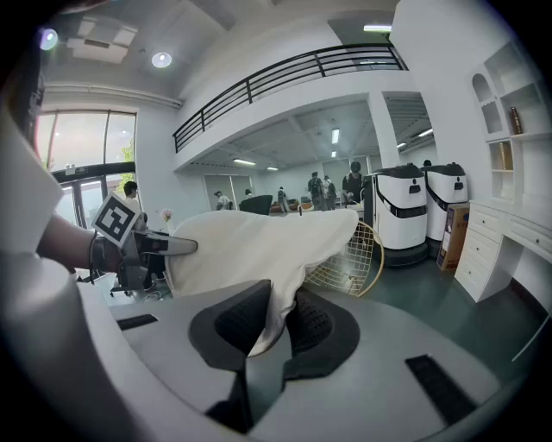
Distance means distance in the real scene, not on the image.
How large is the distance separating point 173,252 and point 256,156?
5371mm

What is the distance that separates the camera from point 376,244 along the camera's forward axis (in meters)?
1.335

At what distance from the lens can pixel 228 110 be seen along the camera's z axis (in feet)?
7.976

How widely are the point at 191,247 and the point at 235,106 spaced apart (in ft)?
11.109

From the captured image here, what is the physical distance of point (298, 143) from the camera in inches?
164.33

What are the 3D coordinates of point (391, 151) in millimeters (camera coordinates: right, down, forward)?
(1646, -949, 1434)

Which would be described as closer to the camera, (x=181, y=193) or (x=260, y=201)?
(x=260, y=201)

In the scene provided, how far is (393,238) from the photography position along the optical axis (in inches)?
41.83

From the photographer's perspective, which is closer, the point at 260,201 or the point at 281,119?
the point at 260,201

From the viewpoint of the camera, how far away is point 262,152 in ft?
14.980

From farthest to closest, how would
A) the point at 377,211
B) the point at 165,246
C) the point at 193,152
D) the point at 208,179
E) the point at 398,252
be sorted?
the point at 208,179
the point at 193,152
the point at 377,211
the point at 398,252
the point at 165,246

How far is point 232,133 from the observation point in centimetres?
236.8

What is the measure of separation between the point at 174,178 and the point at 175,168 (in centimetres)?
34.3

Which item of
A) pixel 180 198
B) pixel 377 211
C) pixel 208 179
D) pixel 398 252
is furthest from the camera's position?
pixel 208 179

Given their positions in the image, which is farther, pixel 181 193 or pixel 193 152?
pixel 181 193

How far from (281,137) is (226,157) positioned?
2255mm

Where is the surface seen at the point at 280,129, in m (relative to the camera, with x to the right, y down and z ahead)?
(0.070, -2.235, 2.978)

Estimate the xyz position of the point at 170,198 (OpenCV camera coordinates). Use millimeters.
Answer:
(-3504, -576, 3544)

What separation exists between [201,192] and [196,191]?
22.4 cm

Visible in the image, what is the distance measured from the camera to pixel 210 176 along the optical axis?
5032 mm

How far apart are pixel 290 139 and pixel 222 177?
350.8 cm

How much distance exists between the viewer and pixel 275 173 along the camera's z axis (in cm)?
654.1

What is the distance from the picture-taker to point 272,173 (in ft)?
21.464
